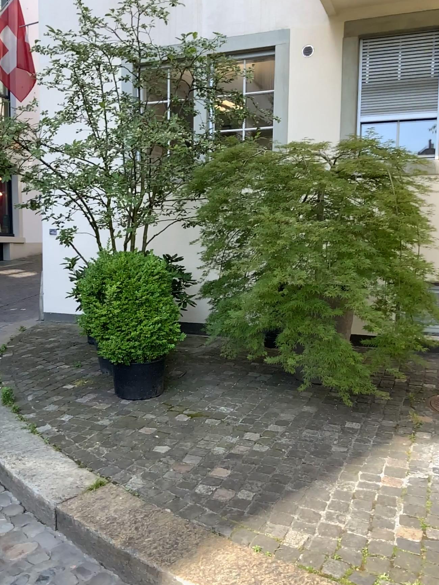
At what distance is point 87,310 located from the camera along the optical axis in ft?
12.5

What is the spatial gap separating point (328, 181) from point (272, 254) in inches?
23.5

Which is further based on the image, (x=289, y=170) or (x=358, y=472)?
(x=289, y=170)

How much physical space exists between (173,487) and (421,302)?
2.15 m

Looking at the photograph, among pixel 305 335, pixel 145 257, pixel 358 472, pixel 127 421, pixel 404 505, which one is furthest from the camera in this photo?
pixel 145 257

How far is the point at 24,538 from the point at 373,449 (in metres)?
1.85

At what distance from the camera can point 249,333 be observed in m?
4.02

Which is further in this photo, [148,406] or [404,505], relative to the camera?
[148,406]

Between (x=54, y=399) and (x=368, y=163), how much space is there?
9.00ft

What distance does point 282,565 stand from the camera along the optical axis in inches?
80.2

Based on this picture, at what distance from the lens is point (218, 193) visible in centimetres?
379

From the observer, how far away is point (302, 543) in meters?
2.17

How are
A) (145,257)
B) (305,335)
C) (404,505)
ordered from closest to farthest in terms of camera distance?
(404,505)
(305,335)
(145,257)

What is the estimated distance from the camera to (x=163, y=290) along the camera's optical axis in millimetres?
3978

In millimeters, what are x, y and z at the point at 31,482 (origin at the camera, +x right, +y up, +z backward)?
(-941, -953, -2711)

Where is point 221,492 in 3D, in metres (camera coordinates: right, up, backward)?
(0.01, -0.95, -2.57)

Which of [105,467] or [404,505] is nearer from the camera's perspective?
[404,505]

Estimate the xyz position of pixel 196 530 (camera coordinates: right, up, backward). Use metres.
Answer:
(-0.10, -1.00, -2.27)

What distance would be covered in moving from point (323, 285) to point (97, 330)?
1590 mm

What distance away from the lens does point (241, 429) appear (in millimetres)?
3344

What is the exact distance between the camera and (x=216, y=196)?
379 centimetres

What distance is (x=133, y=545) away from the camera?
2.18m

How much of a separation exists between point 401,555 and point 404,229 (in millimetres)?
2168
